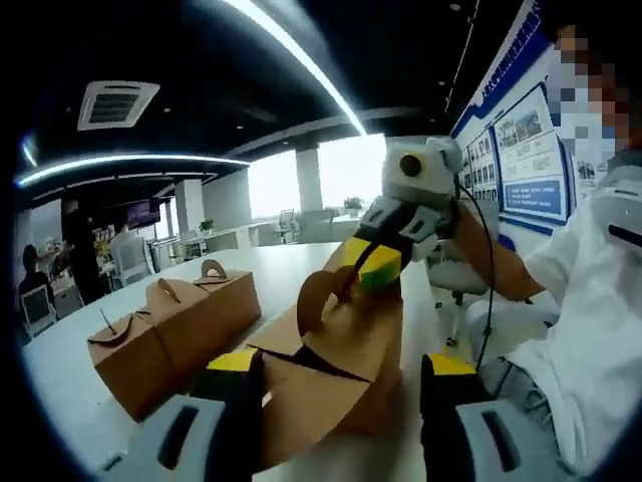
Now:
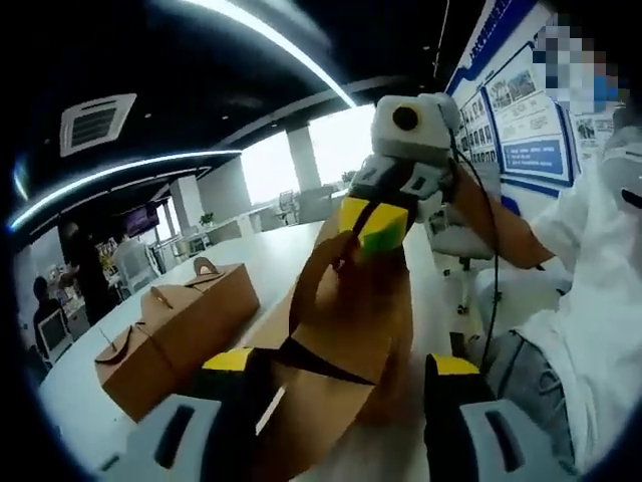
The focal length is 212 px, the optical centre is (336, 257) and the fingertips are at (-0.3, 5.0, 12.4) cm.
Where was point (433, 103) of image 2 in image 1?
[437, 151]
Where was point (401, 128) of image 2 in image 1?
[407, 174]
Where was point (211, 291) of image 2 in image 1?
[217, 294]
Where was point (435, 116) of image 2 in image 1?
[438, 164]
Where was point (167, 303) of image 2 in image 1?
[175, 297]
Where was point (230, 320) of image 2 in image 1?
[231, 326]
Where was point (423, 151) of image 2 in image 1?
[426, 195]
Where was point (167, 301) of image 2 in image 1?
[175, 295]
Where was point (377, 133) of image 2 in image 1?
[386, 176]
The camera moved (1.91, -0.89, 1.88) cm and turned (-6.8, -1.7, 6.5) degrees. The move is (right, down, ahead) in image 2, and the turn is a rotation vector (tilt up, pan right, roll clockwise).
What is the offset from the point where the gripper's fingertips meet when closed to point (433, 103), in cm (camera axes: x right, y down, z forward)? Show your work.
In image 1: (437, 151)
Lens distortion: too large to triangulate
Depth by eye ≈ 13.8 cm
Right of the camera ≈ 8.7 cm
Down from the camera ≈ -13.8 cm
From the fingertips = (right, down, depth) − fingertips = (8.7, -13.8, 13.8) − (-0.3, 5.0, 12.4) = (9.0, -18.8, 1.4) cm
Between the fingers? no
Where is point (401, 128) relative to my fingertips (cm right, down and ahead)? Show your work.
In image 1: (407, 174)
Lens distortion: too large to triangulate
Depth by eye ≈ 15.7 cm
Right of the camera ≈ 5.8 cm
Down from the camera ≈ -11.6 cm
From the fingertips = (right, down, depth) − fingertips = (5.8, -11.6, 15.7) − (-0.3, 5.0, 12.4) = (6.1, -16.6, 3.3) cm
Between the fingers? no
